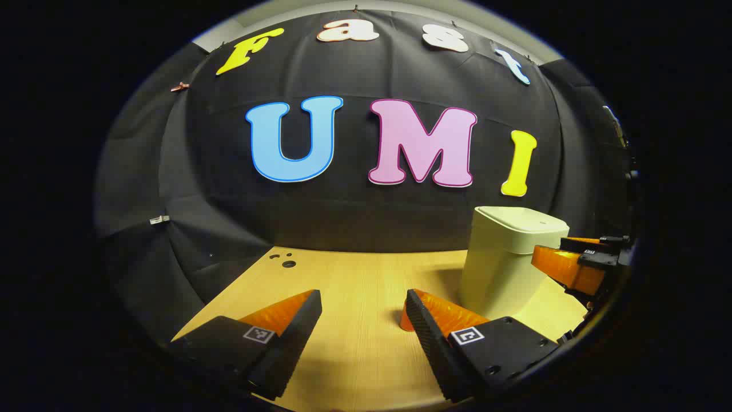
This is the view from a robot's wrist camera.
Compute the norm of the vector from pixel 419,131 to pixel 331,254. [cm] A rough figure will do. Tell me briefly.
Pixel 419,131 and pixel 331,254 sit about 60 cm from each other.
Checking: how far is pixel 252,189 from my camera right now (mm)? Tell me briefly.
Pixel 252,189 is at a depth of 574 mm.
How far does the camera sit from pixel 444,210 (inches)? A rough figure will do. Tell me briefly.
Pixel 444,210 has a depth from the camera of 24 in.
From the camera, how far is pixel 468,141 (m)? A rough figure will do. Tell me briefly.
Relative to the camera, pixel 468,141 sits at a depth of 0.49 m.
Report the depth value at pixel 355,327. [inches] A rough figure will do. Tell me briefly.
The distance from the camera to pixel 355,327 is 14 in.
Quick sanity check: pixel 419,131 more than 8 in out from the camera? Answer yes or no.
Yes.
